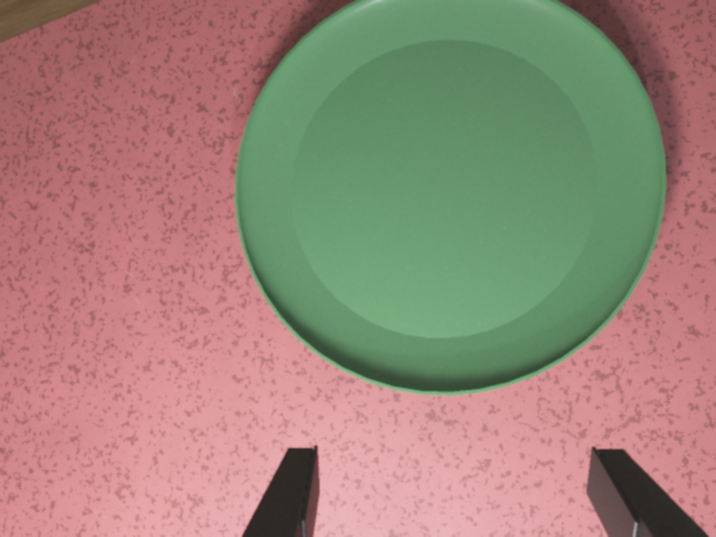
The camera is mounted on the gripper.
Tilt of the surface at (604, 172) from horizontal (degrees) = 16
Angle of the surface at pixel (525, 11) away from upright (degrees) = 62
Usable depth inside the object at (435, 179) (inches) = 0.5
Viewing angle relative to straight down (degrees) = 12
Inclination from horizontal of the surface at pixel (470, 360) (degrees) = 21
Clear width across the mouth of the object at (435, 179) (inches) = 8.7
